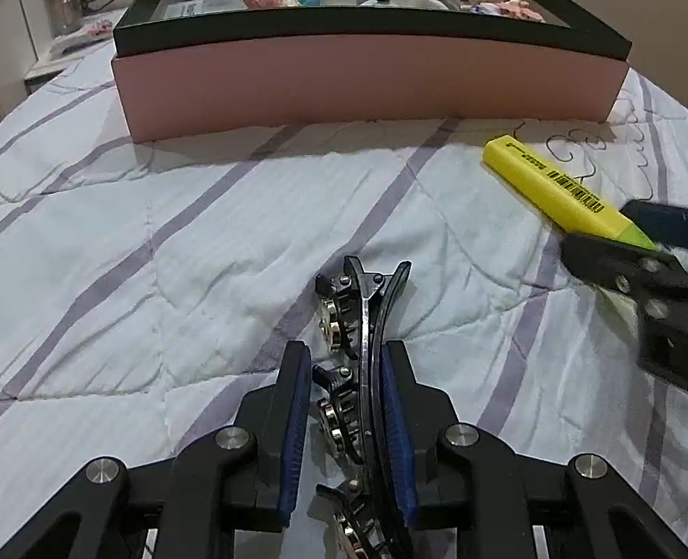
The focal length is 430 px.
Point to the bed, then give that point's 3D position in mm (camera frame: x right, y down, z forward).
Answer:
(70, 274), at (-97, 0, 131)

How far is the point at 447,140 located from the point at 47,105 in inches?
9.11

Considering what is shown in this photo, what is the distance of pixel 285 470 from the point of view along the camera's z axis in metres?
0.074

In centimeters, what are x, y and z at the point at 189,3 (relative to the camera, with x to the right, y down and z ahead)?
(-9.4, -16.6, 20.9)

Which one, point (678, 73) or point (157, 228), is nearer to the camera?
point (157, 228)

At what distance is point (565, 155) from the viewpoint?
0.637ft

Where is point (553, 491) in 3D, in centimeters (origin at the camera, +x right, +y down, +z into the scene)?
(3.9, 4.0, 6.6)

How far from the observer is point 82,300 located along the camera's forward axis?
126 mm

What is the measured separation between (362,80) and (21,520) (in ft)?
0.698

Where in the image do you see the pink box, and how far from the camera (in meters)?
[368,91], 0.186 meters

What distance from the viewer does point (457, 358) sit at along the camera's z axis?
0.413 ft

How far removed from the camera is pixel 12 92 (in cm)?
73.2

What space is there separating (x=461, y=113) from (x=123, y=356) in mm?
190

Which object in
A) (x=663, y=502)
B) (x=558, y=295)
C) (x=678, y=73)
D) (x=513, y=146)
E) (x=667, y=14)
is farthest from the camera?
(x=678, y=73)

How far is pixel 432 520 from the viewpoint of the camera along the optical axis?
0.067 meters

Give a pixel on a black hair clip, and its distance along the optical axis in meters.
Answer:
(362, 364), 0.112 meters

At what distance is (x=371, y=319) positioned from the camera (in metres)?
0.125

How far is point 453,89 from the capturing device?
0.633 feet

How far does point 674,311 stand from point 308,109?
0.170m

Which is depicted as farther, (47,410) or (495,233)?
(495,233)
